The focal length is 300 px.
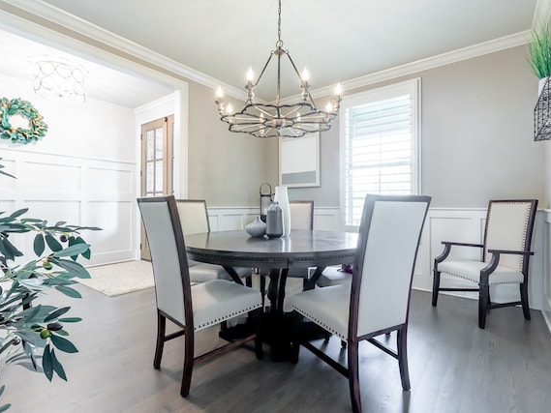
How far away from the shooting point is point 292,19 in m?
2.60

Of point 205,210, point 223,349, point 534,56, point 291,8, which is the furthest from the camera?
point 205,210

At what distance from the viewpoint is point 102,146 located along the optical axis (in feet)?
15.7

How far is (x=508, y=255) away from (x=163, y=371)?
295 cm

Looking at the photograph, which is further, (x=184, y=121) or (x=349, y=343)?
(x=184, y=121)

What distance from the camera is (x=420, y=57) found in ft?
10.7

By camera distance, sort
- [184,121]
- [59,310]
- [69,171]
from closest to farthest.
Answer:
1. [59,310]
2. [184,121]
3. [69,171]

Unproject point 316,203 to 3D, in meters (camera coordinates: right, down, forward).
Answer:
(0.58, -0.04, 4.26)

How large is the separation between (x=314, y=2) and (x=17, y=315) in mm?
2707

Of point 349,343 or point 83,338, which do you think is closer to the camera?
point 349,343

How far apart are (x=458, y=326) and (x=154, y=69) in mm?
3855

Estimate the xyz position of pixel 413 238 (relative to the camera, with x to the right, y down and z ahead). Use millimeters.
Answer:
(689, 159, 1478)

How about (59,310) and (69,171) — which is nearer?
(59,310)

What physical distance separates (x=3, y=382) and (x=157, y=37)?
2.96m

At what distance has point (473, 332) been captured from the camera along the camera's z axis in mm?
2253

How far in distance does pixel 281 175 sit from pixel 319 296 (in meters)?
3.07

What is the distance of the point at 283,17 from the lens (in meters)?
2.57

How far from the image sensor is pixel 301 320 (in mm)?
2205

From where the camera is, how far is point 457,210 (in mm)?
3163

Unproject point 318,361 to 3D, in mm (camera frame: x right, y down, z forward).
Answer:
(266, 967, 1853)

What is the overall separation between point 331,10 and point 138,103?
11.9 ft

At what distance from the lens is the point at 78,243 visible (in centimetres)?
66

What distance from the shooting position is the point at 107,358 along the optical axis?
190 cm
